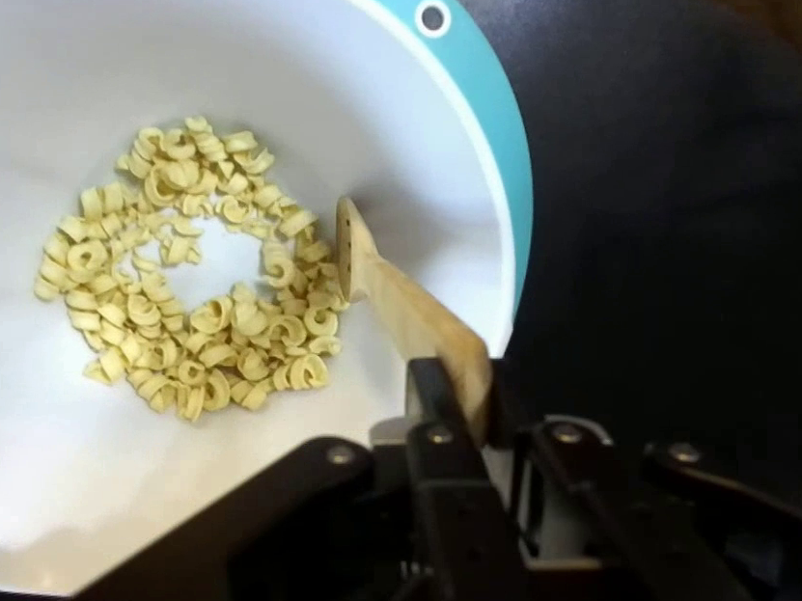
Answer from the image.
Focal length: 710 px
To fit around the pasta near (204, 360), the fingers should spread 156 millimeters.
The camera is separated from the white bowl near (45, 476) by 368 millimeters.
